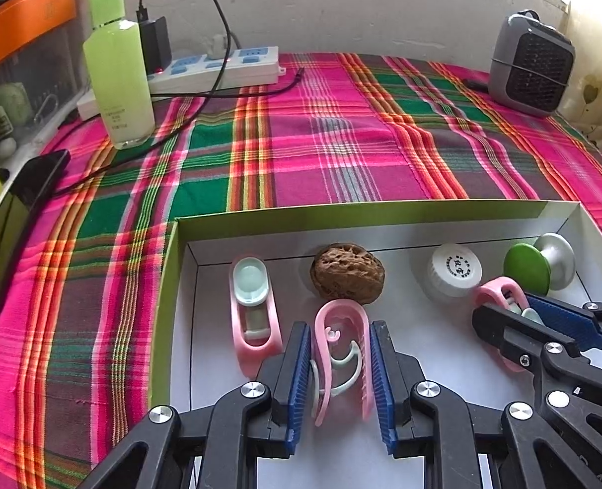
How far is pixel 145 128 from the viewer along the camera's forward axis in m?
0.232

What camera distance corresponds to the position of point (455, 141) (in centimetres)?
22.4

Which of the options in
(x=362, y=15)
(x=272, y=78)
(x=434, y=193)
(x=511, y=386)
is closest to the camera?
(x=511, y=386)

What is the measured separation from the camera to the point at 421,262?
0.497ft

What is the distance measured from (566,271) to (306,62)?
1.206ft

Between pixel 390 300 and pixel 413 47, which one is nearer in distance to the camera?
pixel 390 300

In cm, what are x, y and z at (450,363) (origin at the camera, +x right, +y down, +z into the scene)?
(6.6, 5.4, 11.9)

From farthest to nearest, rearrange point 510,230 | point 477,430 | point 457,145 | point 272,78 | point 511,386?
point 272,78
point 457,145
point 510,230
point 511,386
point 477,430

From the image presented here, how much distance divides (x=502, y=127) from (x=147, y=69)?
40.5 cm

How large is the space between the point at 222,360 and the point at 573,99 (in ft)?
2.530

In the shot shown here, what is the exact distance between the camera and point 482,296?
12.4 cm

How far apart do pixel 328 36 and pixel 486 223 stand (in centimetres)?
44.0

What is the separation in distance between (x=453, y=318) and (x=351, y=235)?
0.065 meters

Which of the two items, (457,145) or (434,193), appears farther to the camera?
(457,145)

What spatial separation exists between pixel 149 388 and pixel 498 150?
296 millimetres

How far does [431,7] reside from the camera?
0.377 meters

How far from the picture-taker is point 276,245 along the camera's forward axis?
0.146m

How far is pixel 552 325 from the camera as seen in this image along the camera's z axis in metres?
0.102

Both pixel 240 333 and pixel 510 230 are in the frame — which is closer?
pixel 240 333

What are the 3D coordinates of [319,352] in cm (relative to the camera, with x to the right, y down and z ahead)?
(0.6, 3.9, 10.7)

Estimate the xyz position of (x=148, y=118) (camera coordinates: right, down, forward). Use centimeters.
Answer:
(-13.7, -11.0, 23.0)

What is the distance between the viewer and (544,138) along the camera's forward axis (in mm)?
261

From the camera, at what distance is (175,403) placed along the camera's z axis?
3.82 inches
